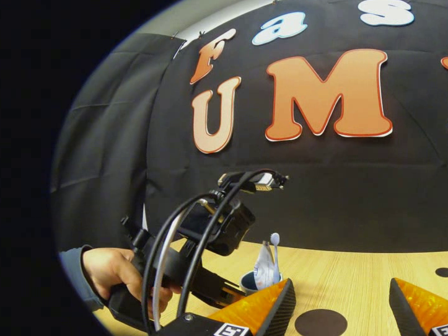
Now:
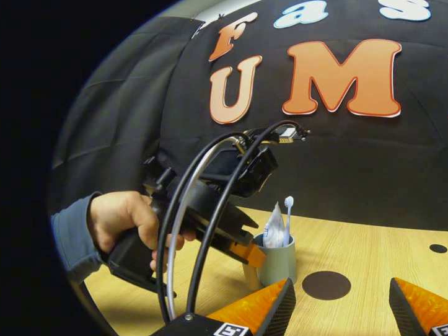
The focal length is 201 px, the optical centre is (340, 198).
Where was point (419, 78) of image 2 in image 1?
[409, 89]
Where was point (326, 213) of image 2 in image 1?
[323, 243]
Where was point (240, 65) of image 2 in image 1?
[220, 88]
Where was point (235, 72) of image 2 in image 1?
[216, 95]
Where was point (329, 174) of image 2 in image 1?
[322, 202]
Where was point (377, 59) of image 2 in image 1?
[362, 72]
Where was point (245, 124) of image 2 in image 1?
[230, 154]
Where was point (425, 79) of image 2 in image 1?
[415, 89]
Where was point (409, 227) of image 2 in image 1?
[412, 251]
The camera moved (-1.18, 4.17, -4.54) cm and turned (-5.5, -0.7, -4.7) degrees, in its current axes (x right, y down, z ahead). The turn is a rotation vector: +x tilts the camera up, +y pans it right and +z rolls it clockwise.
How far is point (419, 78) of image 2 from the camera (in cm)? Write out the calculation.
Same point in image 1: (409, 89)
Lens distortion: too large to triangulate
Depth by eye: about 45.8 cm
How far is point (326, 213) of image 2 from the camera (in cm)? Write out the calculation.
Same point in image 1: (323, 243)
Lens distortion: too large to triangulate
Depth by eye: about 72.8 cm
